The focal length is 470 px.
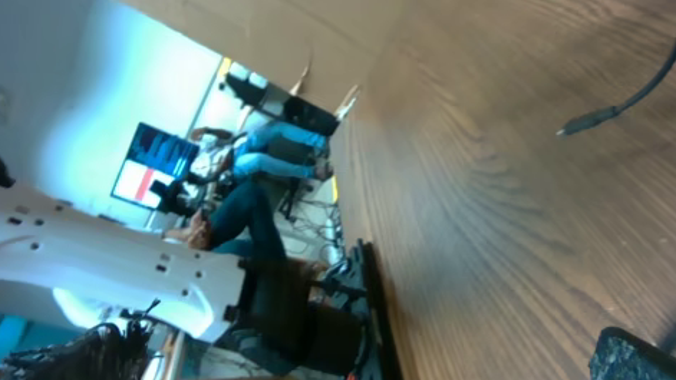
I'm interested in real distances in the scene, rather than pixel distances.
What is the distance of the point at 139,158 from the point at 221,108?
1.384m

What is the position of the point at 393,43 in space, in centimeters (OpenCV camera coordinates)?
(10.3, -26.5, 83.2)

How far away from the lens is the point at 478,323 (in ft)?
1.213

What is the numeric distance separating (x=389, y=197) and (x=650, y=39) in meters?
0.349

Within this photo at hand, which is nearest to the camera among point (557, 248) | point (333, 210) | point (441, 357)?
point (557, 248)

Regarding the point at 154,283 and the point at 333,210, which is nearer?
the point at 154,283

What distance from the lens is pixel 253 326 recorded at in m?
0.399

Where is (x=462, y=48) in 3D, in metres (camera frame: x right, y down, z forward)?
(0.161, -0.182, 0.583)

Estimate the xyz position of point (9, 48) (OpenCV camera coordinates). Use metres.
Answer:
(-2.450, -1.066, 3.597)

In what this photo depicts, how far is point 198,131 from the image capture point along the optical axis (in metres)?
3.954

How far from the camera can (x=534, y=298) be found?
0.328 metres

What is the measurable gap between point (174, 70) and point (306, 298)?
3716 millimetres

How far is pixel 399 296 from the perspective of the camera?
0.494 m

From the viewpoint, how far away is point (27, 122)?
385.6 centimetres

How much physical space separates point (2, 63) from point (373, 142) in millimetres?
3997

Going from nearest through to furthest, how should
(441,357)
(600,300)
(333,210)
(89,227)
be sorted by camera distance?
(600,300) < (89,227) < (441,357) < (333,210)

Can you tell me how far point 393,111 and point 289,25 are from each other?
0.942ft

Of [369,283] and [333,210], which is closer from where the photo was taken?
[369,283]

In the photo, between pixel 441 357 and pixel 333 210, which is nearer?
pixel 441 357

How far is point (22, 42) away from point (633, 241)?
170.32 inches

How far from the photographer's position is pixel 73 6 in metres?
3.509

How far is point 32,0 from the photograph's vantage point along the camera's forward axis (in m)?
3.475

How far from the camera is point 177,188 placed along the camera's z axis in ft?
8.259
